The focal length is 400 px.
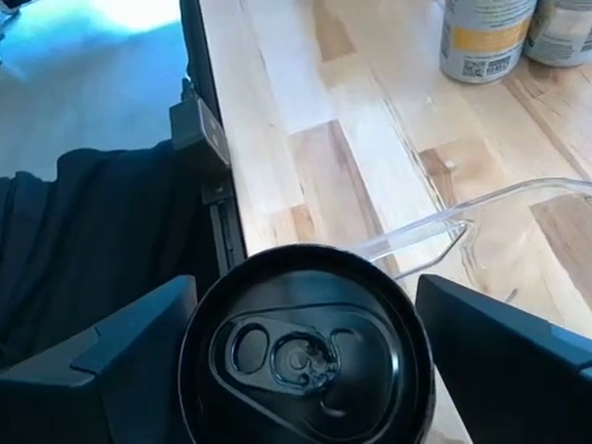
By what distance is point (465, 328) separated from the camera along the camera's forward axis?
87 mm

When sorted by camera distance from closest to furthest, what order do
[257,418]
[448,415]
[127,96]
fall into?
1. [257,418]
2. [448,415]
3. [127,96]

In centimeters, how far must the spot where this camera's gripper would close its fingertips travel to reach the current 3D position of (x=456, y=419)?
15.7

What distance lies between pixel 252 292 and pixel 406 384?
0.04 meters

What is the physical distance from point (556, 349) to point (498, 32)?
0.894 ft

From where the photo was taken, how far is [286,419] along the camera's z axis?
0.282 ft

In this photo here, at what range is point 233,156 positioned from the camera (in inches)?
13.25

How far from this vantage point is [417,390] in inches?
3.49

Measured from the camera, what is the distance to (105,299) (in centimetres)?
39.4

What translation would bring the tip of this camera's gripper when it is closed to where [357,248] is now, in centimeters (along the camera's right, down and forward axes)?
(3.6, -0.1, 16.2)

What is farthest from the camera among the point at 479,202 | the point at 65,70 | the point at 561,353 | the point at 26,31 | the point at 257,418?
the point at 26,31

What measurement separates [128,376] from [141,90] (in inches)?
79.16

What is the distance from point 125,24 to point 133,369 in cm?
254.8

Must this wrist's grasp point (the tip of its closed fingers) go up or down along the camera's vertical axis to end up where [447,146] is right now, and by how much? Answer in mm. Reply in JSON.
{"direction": "up", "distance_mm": 73}

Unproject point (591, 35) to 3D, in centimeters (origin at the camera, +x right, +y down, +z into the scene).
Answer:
(20.0, -12.7, 28.1)

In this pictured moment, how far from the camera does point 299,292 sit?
99 millimetres

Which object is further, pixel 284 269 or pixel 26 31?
pixel 26 31

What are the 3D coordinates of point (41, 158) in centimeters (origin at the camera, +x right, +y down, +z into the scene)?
(-115.9, -28.9, 174.8)

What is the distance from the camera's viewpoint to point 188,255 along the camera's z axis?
0.42 m

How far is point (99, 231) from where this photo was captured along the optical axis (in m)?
0.43

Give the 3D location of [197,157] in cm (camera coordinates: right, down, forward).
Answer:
(-7.2, -4.7, 28.8)

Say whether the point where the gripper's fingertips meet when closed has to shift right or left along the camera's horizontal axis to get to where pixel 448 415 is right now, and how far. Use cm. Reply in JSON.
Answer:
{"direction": "right", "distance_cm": 7.6}

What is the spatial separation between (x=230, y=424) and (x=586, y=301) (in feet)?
0.73

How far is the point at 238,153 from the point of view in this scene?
0.34 meters

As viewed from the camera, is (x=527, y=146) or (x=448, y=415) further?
(x=527, y=146)

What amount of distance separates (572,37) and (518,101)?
0.165 ft

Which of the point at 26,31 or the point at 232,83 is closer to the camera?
the point at 232,83
